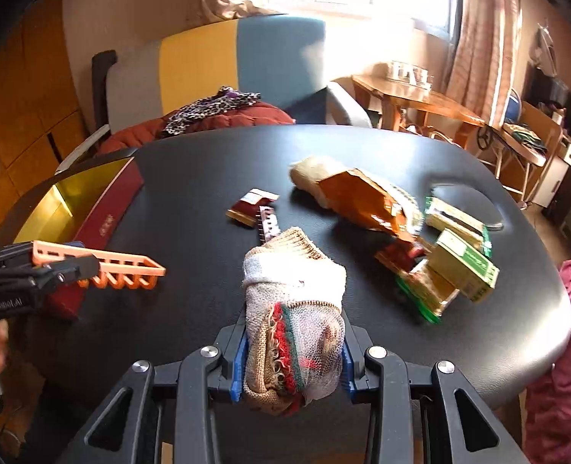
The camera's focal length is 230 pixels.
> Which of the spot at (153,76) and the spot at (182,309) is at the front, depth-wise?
the spot at (182,309)
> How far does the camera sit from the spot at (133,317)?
0.188 meters
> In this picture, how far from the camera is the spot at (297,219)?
0.276 meters
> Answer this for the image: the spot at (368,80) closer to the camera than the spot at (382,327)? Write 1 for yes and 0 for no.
0
